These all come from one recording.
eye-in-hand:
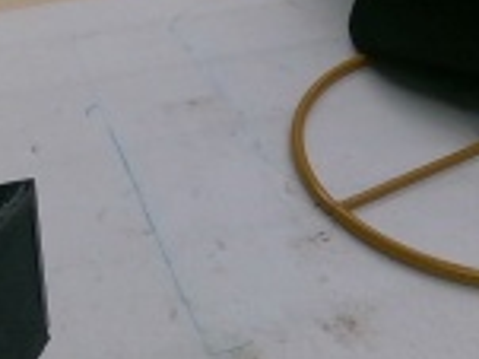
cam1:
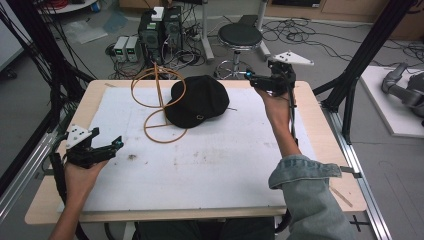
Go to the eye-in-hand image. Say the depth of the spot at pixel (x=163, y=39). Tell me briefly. 36.3 centimeters, roughly.
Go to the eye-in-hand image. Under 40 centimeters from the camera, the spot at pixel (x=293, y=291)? Yep.
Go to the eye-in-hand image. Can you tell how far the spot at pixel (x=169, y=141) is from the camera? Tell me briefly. The camera is 29.7 centimeters from the spot at pixel (x=169, y=141).
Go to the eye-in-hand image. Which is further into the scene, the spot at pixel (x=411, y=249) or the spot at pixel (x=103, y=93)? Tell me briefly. I'd go with the spot at pixel (x=103, y=93).
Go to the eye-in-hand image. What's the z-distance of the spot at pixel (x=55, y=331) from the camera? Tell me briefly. About 22.2 centimeters from the camera.
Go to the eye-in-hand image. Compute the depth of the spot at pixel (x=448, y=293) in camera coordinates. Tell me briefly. I'd say 23.0 centimeters.
